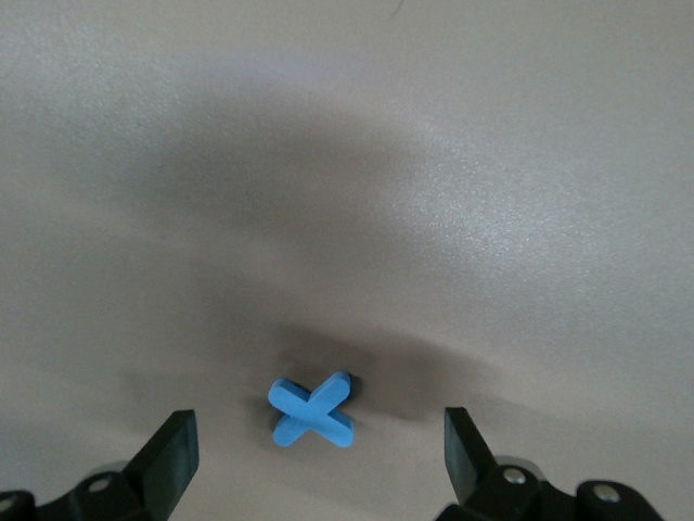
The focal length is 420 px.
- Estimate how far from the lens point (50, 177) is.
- 152 mm.
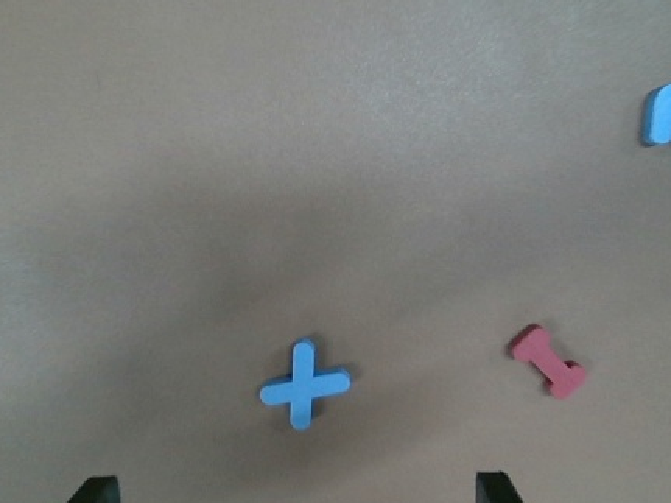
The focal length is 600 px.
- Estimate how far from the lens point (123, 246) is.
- 248 mm.
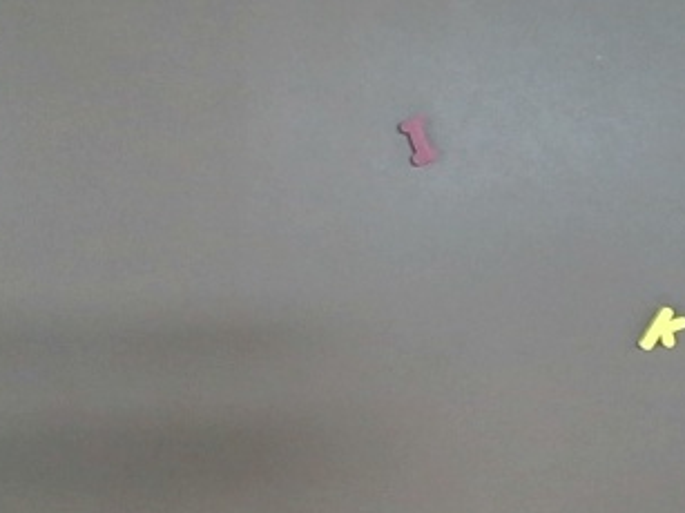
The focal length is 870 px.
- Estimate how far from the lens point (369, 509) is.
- 611 mm.
